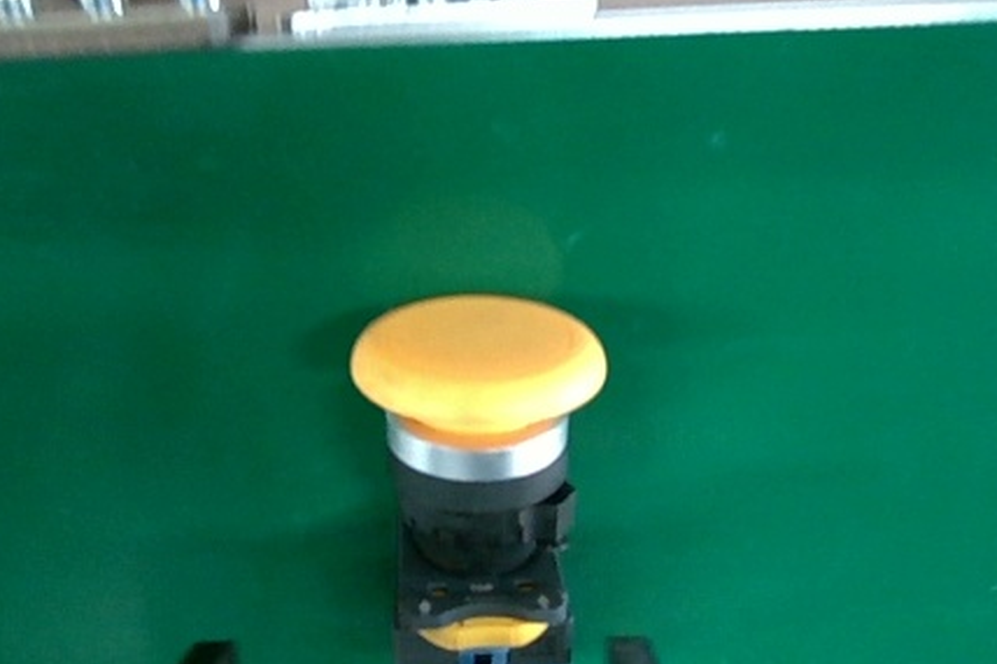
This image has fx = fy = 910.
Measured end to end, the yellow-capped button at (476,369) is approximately 4.0 centimetres.
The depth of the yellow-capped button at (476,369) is 13.8 centimetres.
